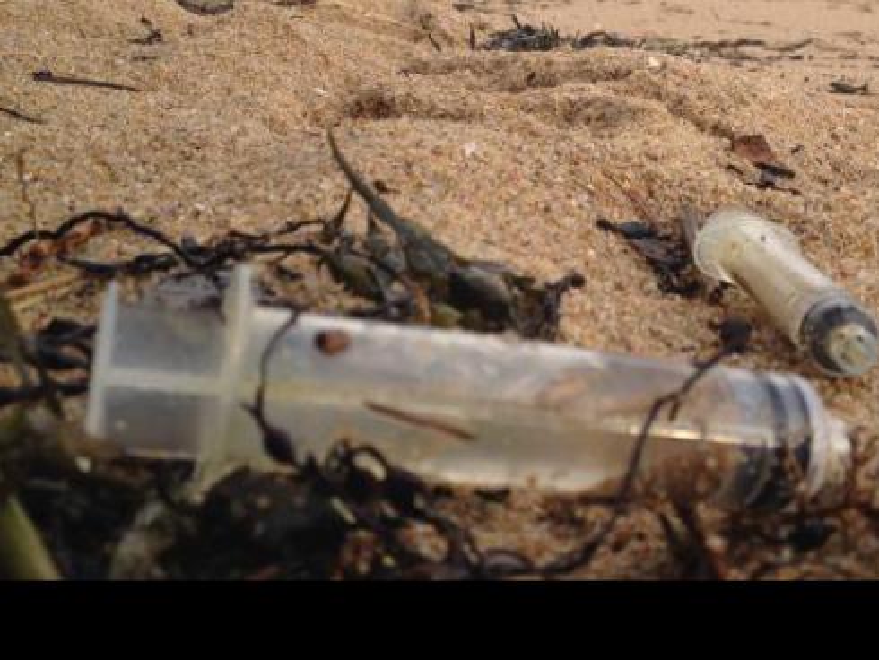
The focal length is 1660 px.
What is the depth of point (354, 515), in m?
0.25
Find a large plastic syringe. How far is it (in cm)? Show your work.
Location: (452, 402)
Edge pixels: (97, 364), (845, 445)
Size in pixels = sqrt((845 - 97)^2 + (445 - 364)^2) = 752 px
Actual size ≈ 11.5 cm
Depth = focal length * actual size / size in pixels = 1660 * 11.5 / 752 = 25.4 cm
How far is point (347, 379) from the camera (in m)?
0.25
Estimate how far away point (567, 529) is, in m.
0.26
